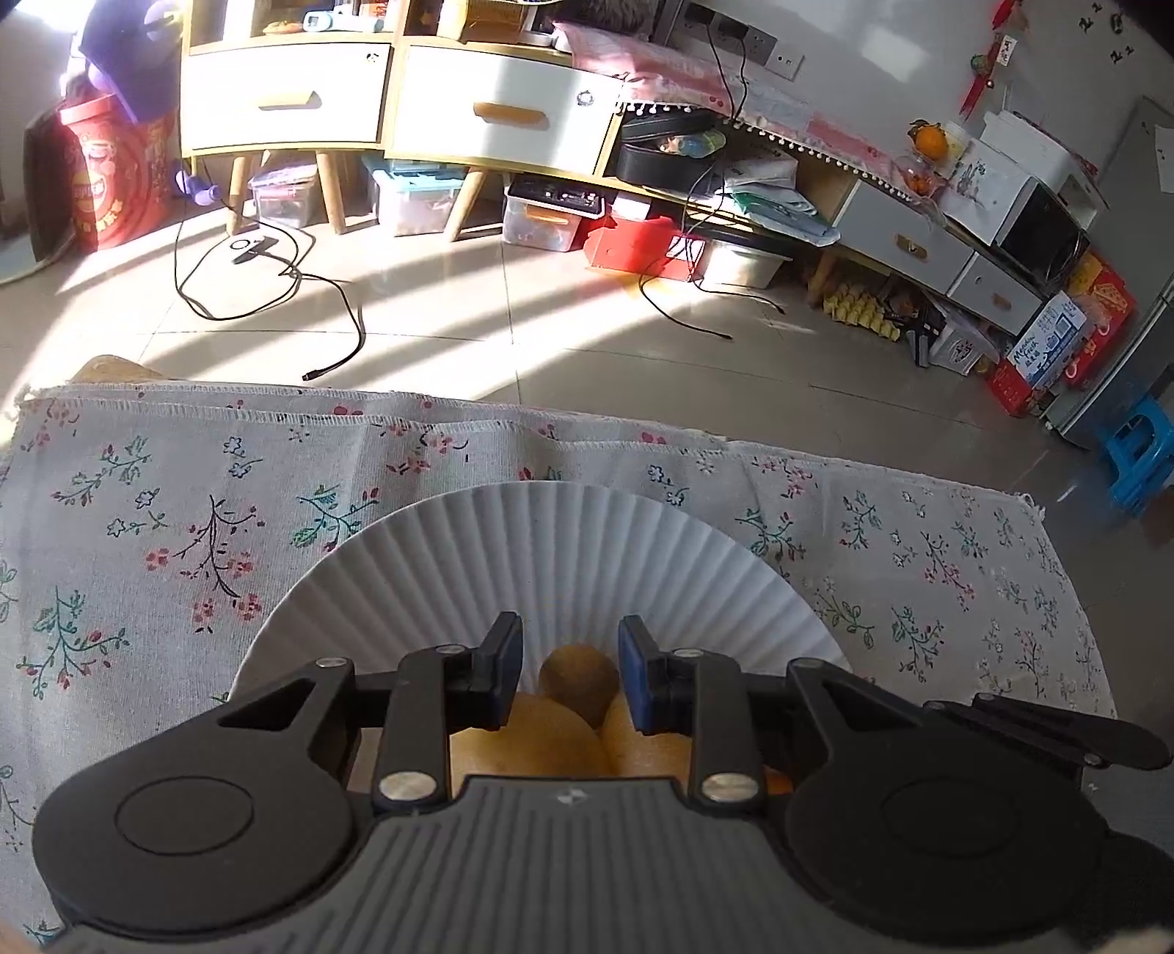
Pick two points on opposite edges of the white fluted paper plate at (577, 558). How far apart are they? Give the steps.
Real size ~ 5.0 cm
Opposite edges: (526, 481), (539, 667)
Apparent size = sqrt((539 - 526)**2 + (667 - 481)**2) = 186 px
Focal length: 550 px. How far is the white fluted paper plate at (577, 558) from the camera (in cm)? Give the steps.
Distance from the camera = focal length * real size / apparent size = 550 * 5.0 / 186 = 14.8 cm
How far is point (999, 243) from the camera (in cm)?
76.6
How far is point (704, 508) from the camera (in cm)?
19.9
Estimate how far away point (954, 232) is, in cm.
77.9
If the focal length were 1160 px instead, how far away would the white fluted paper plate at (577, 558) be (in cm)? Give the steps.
Distance from the camera = focal length * real size / apparent size = 1160 * 5.0 / 186 = 31.2 cm
